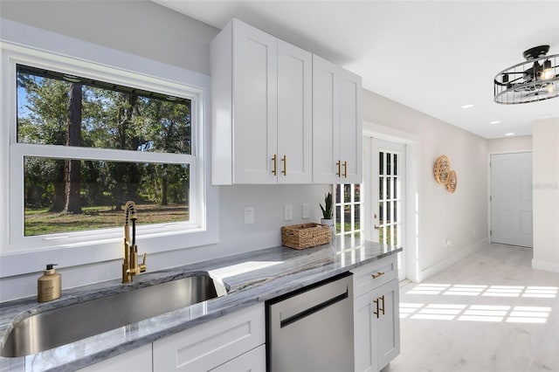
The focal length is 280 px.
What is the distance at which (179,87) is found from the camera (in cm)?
170

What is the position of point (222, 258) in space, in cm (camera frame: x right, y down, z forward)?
(-37, 47, 181)

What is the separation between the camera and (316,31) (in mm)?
1854

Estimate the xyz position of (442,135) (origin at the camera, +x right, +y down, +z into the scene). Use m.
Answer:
(2.54, -0.78, 4.34)

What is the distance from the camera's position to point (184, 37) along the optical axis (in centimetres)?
169

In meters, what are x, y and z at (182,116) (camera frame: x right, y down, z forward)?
(-0.61, -0.44, 1.77)

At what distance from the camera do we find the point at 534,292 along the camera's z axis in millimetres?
3441

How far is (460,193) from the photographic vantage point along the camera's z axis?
4.91 meters

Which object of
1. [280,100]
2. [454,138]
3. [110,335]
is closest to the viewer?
[110,335]

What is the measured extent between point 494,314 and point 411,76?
257 cm

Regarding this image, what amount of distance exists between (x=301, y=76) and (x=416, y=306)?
2.80 metres

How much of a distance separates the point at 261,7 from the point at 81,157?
1271mm

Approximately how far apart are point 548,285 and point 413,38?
3.90 meters

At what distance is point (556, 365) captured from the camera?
2.09 metres

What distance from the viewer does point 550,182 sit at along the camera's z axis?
4.21 m

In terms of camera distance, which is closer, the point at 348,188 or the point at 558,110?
the point at 348,188

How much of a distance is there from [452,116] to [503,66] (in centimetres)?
183

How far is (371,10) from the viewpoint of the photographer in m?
1.62

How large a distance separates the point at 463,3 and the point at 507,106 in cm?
277

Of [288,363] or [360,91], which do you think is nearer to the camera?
[288,363]

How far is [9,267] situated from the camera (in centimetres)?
115

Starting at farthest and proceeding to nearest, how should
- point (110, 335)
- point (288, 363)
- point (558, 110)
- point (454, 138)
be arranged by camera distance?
point (454, 138), point (558, 110), point (288, 363), point (110, 335)

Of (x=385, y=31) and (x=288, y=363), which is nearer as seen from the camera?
(x=288, y=363)
